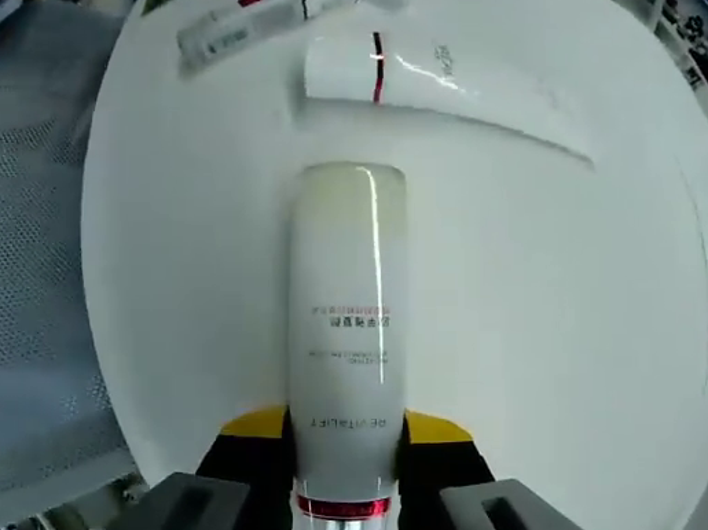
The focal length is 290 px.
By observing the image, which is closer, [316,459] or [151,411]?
[316,459]

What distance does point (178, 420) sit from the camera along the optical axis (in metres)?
0.12

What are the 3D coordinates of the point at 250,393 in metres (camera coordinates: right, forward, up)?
(-0.048, 0.119, -0.059)

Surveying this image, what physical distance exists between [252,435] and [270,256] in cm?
7.7

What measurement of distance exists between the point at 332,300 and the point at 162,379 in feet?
0.36

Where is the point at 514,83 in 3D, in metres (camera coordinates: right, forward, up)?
(0.094, 0.126, 0.107)

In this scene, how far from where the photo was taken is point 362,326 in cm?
8.4

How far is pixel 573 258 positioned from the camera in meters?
0.13

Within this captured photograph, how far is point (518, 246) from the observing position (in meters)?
0.13

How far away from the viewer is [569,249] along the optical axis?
0.437 ft

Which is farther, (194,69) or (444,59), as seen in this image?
(194,69)

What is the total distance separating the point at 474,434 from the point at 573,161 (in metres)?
0.17

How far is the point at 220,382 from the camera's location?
11.9 cm

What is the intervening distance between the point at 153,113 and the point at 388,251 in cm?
17.3

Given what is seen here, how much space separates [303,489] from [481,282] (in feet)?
0.38

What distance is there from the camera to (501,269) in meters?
0.13

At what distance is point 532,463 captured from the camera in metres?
0.12

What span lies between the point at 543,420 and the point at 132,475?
0.26 metres

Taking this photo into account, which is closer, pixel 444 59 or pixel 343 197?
pixel 343 197

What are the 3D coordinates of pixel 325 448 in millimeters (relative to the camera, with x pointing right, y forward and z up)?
(-9, 78, -57)

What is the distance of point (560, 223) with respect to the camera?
0.441ft

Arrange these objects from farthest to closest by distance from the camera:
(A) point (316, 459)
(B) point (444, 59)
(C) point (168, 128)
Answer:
(C) point (168, 128)
(B) point (444, 59)
(A) point (316, 459)

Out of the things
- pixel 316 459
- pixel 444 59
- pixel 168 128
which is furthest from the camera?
pixel 168 128
